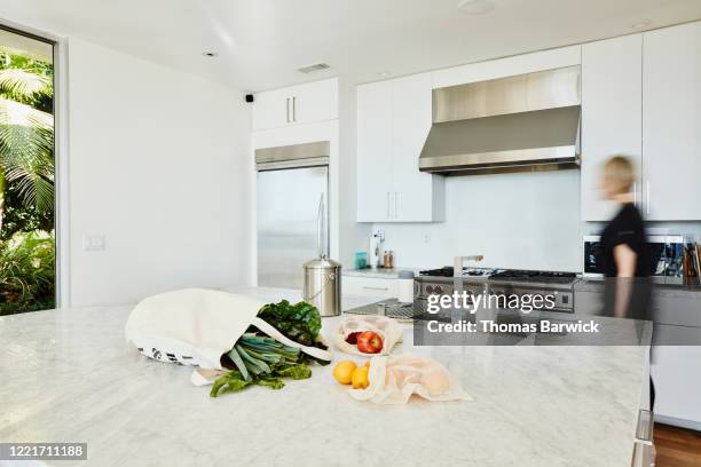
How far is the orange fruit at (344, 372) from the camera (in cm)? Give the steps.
Edge pixels: (345, 360), (345, 385)
Actual size ~ 5.7 cm
Apparent size = 385 - 360 = 25 px
Focal length ~ 480 px
Distance from the camera = focal length * actual size / apparent size = 480 * 5.7 / 25 = 109.4 cm
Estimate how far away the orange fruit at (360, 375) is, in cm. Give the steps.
Edge pixels: (360, 365), (360, 389)
Actual size ~ 5.2 cm
Apparent size = 389 - 365 = 24 px
Distance from the camera = focal length * actual size / apparent size = 480 * 5.2 / 24 = 104.0 cm
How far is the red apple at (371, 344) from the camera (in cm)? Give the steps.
Edge pixels: (356, 343), (383, 343)
Actual size ~ 7.7 cm
Apparent size = 383 - 356 = 27 px
Distance from the camera = focal length * actual size / apparent size = 480 * 7.7 / 27 = 136.9 cm
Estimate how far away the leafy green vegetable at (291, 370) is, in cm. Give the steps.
Edge pixels: (276, 373), (311, 370)
Actual size ~ 8.5 cm
Apparent size = sqrt((311 - 276)**2 + (373 - 370)**2) = 35 px
Distance from the camera = focal length * actual size / apparent size = 480 * 8.5 / 35 = 116.6 cm
